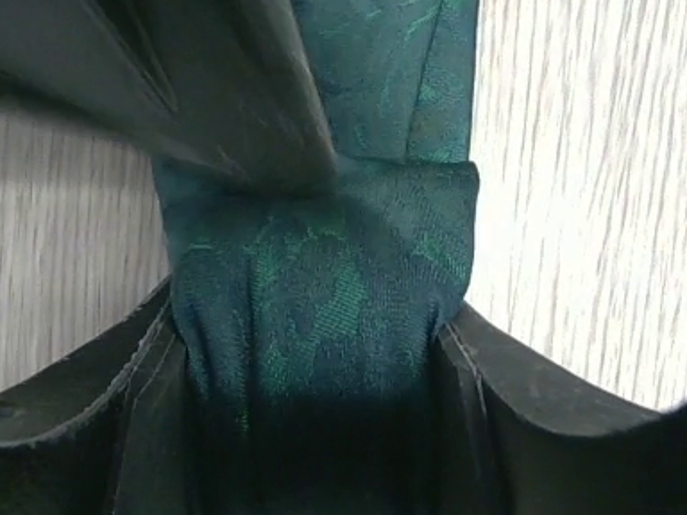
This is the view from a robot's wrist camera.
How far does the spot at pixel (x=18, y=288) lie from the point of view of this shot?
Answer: 0.149 m
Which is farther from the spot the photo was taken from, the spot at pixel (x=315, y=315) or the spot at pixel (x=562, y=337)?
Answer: the spot at pixel (x=562, y=337)
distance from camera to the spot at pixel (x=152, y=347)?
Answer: 0.099 m
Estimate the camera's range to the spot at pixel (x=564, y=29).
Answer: 0.156 m
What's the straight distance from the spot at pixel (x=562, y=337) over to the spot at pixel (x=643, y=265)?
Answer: 0.025 m
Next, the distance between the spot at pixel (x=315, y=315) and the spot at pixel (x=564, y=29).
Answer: 0.091 m
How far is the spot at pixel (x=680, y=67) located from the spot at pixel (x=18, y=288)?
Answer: 0.157 m
